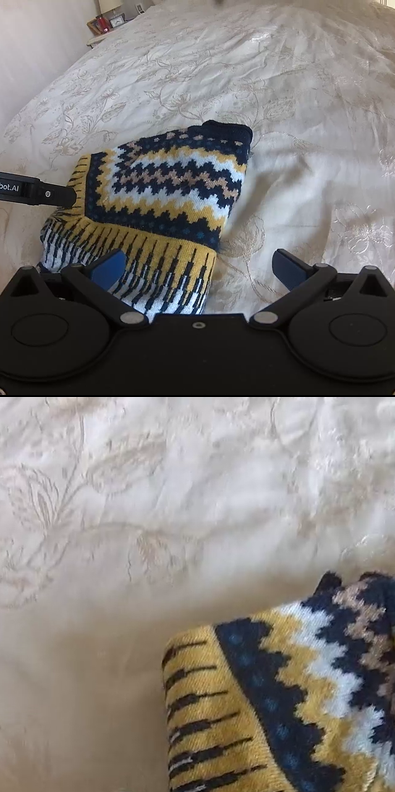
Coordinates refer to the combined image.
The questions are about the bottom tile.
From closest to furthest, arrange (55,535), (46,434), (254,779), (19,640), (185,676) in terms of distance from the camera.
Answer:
(254,779) < (185,676) < (19,640) < (55,535) < (46,434)

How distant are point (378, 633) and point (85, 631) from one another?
0.500 feet

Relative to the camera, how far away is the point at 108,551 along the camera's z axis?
0.318 meters

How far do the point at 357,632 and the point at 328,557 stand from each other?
71 millimetres

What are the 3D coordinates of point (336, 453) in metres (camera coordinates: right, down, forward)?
(0.092, -0.100, 0.356)

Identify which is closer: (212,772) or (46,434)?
(212,772)

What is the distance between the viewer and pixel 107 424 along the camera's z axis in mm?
380

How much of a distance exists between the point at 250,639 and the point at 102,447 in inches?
8.01

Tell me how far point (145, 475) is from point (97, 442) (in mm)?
53

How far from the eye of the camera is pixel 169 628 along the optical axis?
0.919ft

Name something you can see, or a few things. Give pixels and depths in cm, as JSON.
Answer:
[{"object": "cream bedspread", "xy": [159, 450], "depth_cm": 36.3}]

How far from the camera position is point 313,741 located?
0.680 feet

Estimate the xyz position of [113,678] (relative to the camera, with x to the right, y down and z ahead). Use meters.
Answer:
(-0.043, 0.041, 0.267)

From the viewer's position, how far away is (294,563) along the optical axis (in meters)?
0.300

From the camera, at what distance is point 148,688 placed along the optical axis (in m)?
0.261

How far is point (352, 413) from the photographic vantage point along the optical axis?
37.9cm

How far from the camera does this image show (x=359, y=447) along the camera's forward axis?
359mm

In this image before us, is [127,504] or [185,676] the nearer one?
[185,676]
